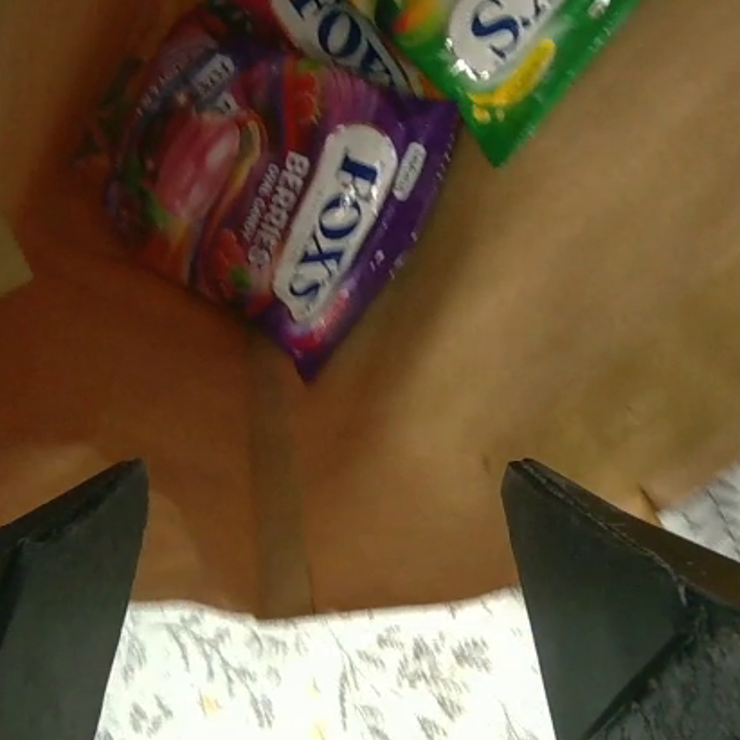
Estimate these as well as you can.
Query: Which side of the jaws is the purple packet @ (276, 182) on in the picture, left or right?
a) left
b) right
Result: a)
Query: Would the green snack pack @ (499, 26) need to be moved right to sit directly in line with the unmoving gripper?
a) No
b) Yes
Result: a)
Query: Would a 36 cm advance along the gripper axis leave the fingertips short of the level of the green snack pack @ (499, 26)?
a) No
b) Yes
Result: a)
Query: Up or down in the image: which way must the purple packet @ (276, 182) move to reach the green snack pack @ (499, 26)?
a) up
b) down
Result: a)
